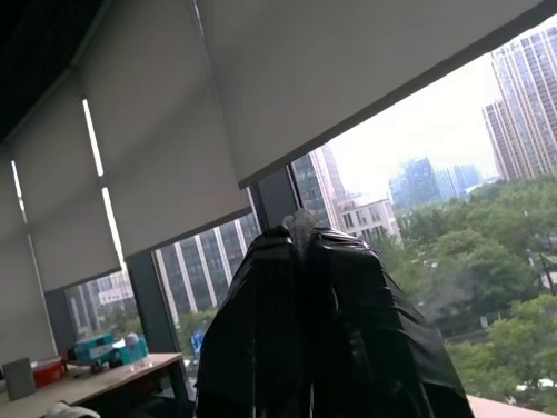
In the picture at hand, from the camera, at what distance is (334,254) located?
0.076 m

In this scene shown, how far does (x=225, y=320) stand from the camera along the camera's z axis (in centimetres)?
6.7

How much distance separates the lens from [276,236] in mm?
91

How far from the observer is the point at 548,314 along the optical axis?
0.865 metres

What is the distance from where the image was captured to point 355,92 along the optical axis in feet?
2.652

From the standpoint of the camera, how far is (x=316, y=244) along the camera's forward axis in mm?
85

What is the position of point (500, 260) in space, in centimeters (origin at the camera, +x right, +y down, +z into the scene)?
(44.1, 10.2, 91.0)

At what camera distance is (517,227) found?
2.867 ft

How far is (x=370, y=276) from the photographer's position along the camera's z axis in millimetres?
71

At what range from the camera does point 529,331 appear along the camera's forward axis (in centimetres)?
89.5
